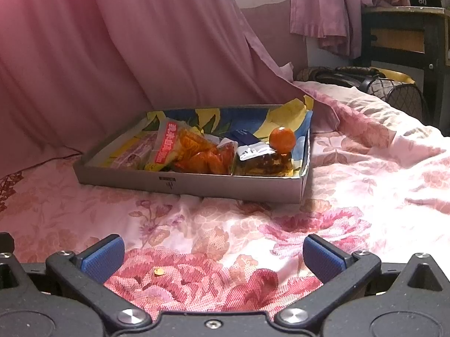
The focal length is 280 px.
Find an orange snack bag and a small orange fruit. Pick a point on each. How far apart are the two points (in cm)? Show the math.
Orange snack bag: at (196, 152), depth ~ 35.7 cm
Small orange fruit: at (282, 139), depth ~ 32.7 cm
Offset in the image plane ~ 10.7 cm
Depth offset = 35.7 - 32.7 = 3.0 cm
Total distance = sqrt(offset in the image plane**2 + depth offset**2) = sqrt(10.7**2 + 3.0**2) = 11.1 cm
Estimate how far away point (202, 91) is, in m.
0.595
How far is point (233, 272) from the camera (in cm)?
23.3
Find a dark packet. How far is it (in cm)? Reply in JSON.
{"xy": [262, 161], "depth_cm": 33.4}
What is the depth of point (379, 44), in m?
0.727
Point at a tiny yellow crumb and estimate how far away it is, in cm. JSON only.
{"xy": [158, 272], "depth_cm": 24.7}
